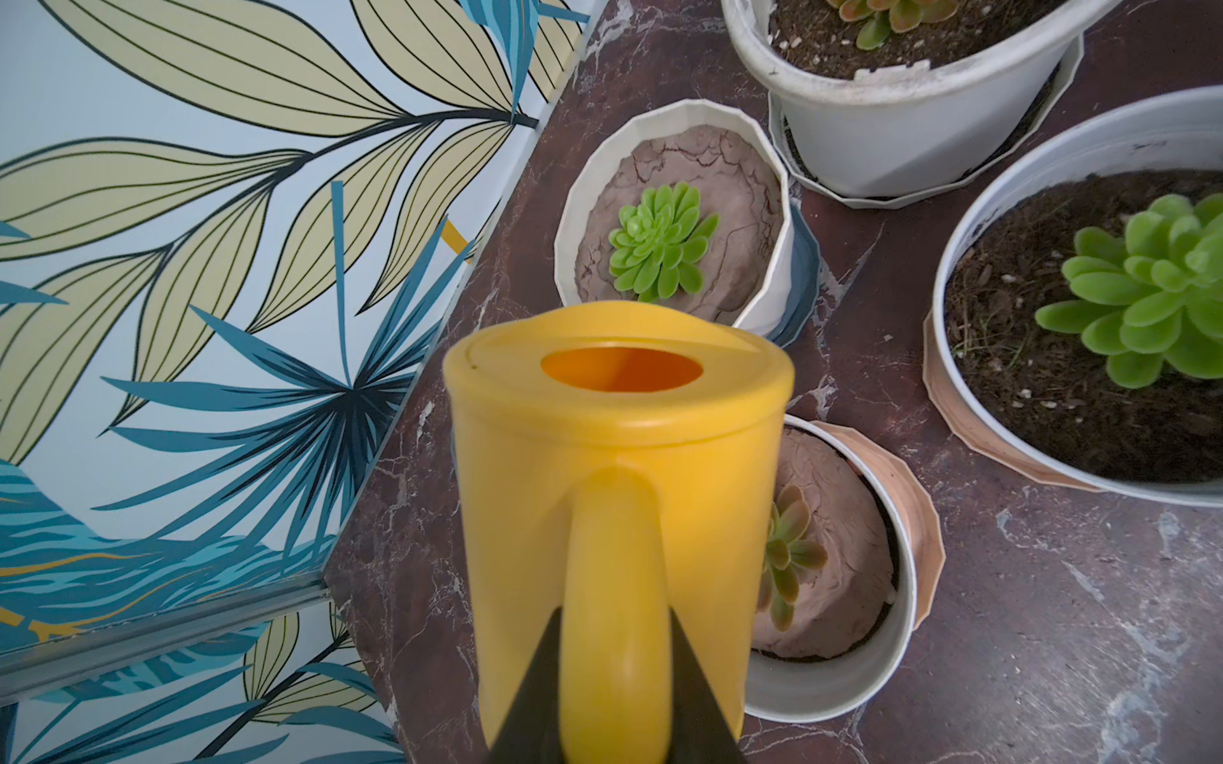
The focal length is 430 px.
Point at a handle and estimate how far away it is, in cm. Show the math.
Position in the image: (618, 611)
Opposite edges: (562, 615), (669, 615)
Span in the image = 669 - 562 = 107 px
Real span: about 1.6 cm
Distance = focal length * real span / span in the image = 430 * 1.6 / 107 = 6.4 cm
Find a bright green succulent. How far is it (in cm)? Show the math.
Position in the image: (660, 242)
Opposite edges: (613, 230), (706, 251)
Span in the image = sqrt((706 - 613)^2 + (251 - 230)^2) = 95 px
Real span: about 5.3 cm
Distance = focal length * real span / span in the image = 430 * 5.3 / 95 = 24.0 cm
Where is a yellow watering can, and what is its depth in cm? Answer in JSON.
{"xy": [618, 404], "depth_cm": 8.4}
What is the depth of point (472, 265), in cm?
51.6
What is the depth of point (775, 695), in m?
0.196
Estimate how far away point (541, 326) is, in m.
0.129
